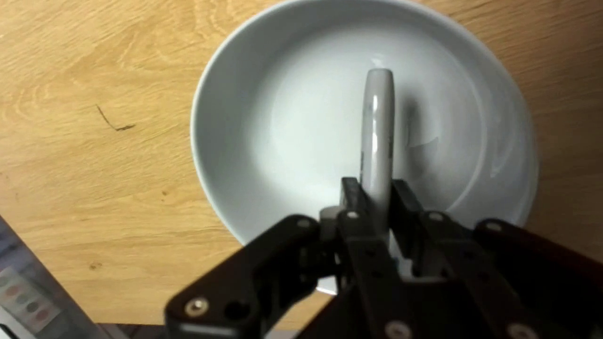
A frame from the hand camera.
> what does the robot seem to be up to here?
moving a grey stick-like object over a bowl
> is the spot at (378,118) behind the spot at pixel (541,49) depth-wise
Nope.
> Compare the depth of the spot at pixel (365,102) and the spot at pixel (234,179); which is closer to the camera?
The spot at pixel (365,102).
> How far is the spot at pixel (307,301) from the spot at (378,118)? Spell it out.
Twenty-four centimetres.
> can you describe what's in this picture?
a black gripper is holding a slim grey object with a rounded end above a shallow white bowl. the bowl sits on a light brown surface with wood grain and a small dark mark on it. at the lower left, past the edge of the wood, there's a greyish area with a pale item that has a few round spots.
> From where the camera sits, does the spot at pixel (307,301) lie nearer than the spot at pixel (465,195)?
Nope.
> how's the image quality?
it's a bit soft and grainy, with the right side looking darker than the left.
